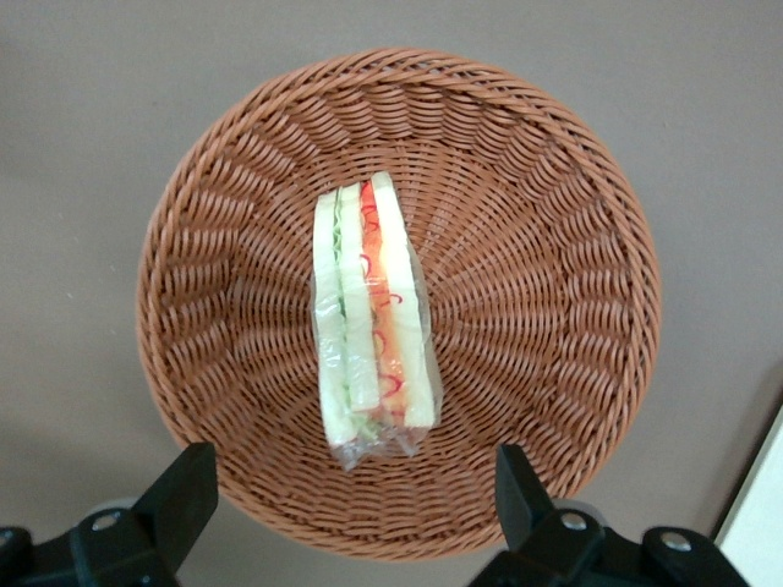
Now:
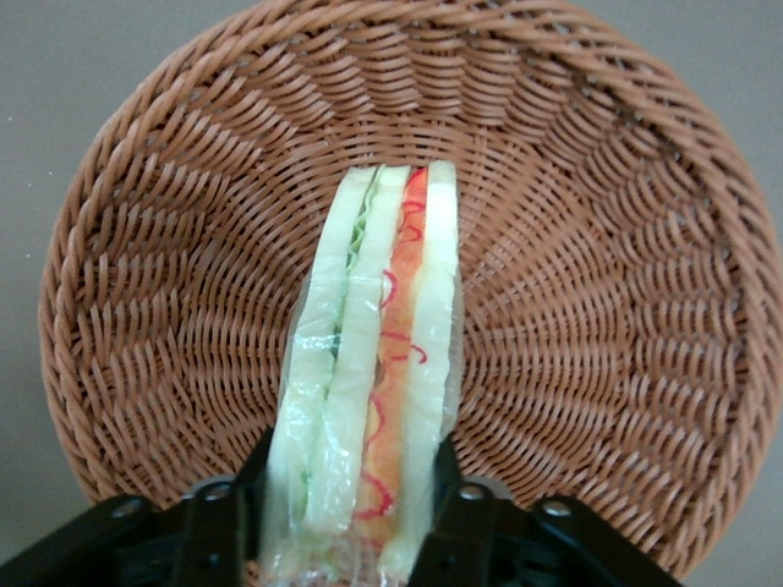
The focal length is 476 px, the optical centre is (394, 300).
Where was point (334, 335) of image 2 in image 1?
[340, 303]
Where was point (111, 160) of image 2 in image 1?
[162, 240]
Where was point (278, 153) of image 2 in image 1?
[265, 202]
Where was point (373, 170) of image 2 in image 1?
[335, 192]
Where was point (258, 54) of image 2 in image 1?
[235, 142]
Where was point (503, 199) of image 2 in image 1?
[430, 184]
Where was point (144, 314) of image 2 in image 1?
[208, 343]
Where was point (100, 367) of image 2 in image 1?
[190, 386]
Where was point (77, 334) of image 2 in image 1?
[169, 366]
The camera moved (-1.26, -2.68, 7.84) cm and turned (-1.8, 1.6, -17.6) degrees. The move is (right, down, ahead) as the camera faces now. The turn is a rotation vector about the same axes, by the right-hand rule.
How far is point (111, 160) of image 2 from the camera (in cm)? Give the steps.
In image 1: (162, 240)
Lens distortion: small
Without the rotation = (162, 240) rotated by (1.8, -1.6, 17.6) degrees = (176, 153)
Shift in x = 176 - 111 = 65 px
Pixels from centre = 176 - 394 = -218 px
Depth = (focal length * move right - pixels from centre * move ahead) / shift = (476 * (-1.26) - (-218) * 7.84) / 65 = (-599.76 - (-1709.12)) / 65 = 1109.36 / 65 = 17.1 cm
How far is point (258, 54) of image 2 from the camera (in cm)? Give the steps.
In image 1: (235, 142)
Lens distortion: small
Without the rotation = (235, 142) rotated by (1.8, -1.6, 17.6) degrees = (277, 80)
Shift in y = 80 - 54 = 26 px
Pixels from centre = 80 - 300 = -220 px
Depth = (focal length * move down - pixels from centre * move ahead) / shift = (476 * (-2.68) - (-220) * 7.84) / 26 = (-1275.68 - (-1724.8)) / 26 = 449.12 / 26 = 17.3 cm
